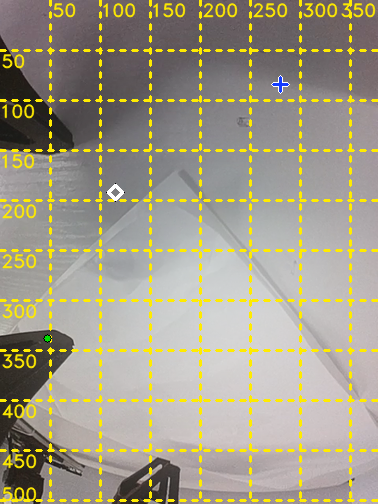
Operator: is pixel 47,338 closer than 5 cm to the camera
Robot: No.
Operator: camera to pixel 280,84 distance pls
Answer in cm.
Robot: 7.5 cm.
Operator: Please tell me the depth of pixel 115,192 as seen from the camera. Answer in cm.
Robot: 10.3 cm.
